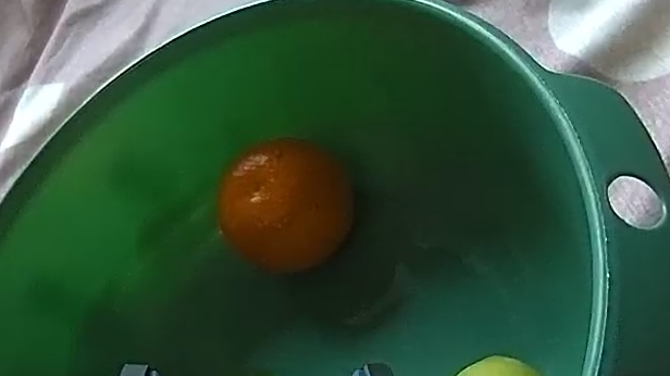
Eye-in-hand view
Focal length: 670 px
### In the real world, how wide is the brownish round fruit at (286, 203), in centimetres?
4

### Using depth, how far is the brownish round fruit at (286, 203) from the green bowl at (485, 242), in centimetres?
6

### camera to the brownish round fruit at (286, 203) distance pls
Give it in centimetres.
21

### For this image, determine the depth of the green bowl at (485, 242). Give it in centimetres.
19

